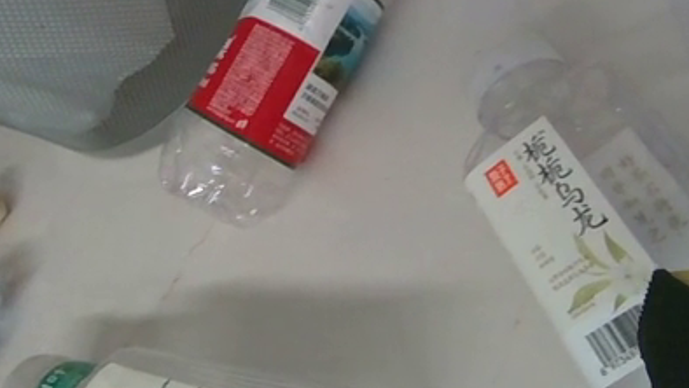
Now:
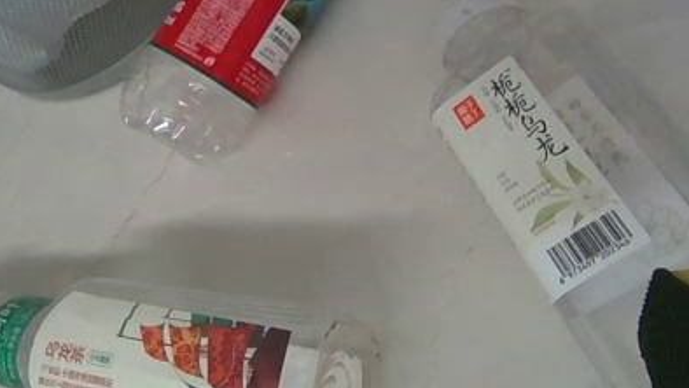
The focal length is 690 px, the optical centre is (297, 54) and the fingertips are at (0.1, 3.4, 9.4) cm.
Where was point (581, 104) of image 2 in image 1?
[633, 161]
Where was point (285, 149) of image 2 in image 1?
[326, 210]
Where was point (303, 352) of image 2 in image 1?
out of view
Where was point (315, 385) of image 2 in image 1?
out of view
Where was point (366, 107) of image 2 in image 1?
[406, 165]
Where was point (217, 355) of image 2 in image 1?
out of view
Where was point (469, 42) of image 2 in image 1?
[504, 98]
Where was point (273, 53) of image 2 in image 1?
[307, 112]
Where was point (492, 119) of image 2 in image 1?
[525, 186]
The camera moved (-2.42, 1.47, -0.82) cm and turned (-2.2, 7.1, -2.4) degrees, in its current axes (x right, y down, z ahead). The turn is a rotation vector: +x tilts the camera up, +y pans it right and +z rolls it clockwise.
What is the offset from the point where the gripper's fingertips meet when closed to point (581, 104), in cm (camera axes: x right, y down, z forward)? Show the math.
Match in image 1: (633, 161)
Lens distortion: small
Without the rotation = (633, 161) rotated by (2.2, -7.1, 2.4) degrees = (527, 141)
Disparity in x = 527 - 581 = -54 px
Pixels from centre = 527 - 297 = 230 px
Depth = (focal length * move right - pixels from centre * move ahead) / disparity = (690 * (-2.42) - 230 * (-0.82)) / (-54) = (-1669.8 - (-188.6)) / (-54) = -1481.2 / (-54) = 27.4 cm
Right of the camera = (x - centre x) * depth / focal length = (581 - 297) * 27.4 / 690 = 11.3 cm
Down from the camera = (y - centre y) * depth / focal length = (104 - 54) * 27.4 / 690 = 2.0 cm
Offset = (right, down, depth) - fingertips = (11.3, 2.0, 27.4) - (0.1, 3.4, 9.4) = (11.2, -1.4, 18.0) cm
Between the fingers? no
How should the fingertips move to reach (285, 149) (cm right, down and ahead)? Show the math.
Match in image 1: (326, 210)
Lens distortion: small
Without the rotation = (326, 210) rotated by (2.2, -7.1, 2.4) degrees = (234, 182)
Disparity in x = 234 - 285 = -51 px
Pixels from centre = 234 - 297 = -63 px
Depth = (focal length * move right - pixels from centre * move ahead) / disparity = (690 * (-2.42) - (-63) * (-0.82)) / (-51) = (-1669.8 - 51.66) / (-51) = -1721.46 / (-51) = 33.8 cm
Right of the camera = (x - centre x) * depth / focal length = (285 - 297) * 33.8 / 690 = -0.6 cm
Down from the camera = (y - centre y) * depth / focal length = (149 - 54) * 33.8 / 690 = 4.7 cm
Offset = (right, down, depth) - fingertips = (-0.6, 4.7, 33.8) - (0.1, 3.4, 9.4) = (-0.7, 1.3, 24.4) cm
Between the fingers? no
